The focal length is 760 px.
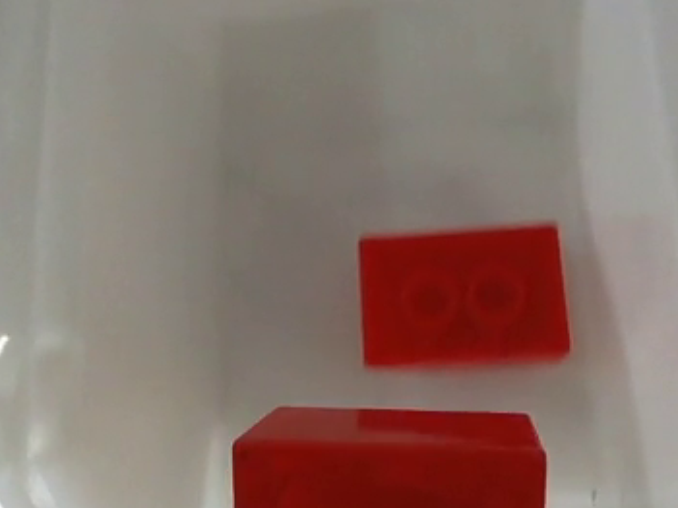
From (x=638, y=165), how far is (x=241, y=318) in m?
0.11

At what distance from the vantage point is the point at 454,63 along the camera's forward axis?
0.717 ft

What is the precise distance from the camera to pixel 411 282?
0.18m

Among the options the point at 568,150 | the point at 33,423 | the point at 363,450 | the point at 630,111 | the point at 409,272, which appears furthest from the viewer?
the point at 568,150

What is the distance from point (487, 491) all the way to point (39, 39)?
0.12m

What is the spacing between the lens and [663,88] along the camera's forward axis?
130mm

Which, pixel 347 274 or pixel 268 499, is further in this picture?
pixel 347 274

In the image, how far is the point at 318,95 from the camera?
0.22 m

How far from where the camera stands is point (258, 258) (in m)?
0.21

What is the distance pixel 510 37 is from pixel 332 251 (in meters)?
0.08

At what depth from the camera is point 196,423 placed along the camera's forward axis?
0.20 m

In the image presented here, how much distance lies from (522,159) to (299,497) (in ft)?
0.50

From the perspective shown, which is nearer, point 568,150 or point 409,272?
point 409,272

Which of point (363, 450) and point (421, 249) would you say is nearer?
point (363, 450)

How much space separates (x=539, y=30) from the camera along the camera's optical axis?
8.52 inches

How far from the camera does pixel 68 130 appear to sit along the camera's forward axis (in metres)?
0.14

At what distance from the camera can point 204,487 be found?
196 millimetres

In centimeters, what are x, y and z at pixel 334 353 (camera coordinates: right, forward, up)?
(-0.1, 20.2, -2.7)

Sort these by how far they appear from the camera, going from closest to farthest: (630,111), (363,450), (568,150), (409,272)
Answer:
1. (363,450)
2. (630,111)
3. (409,272)
4. (568,150)

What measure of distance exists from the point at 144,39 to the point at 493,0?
102mm

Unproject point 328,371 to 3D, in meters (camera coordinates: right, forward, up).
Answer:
(-0.003, 0.201, -0.031)

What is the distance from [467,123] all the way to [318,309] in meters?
0.07

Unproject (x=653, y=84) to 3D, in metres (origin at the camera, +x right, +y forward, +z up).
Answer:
(0.056, 0.134, 0.030)
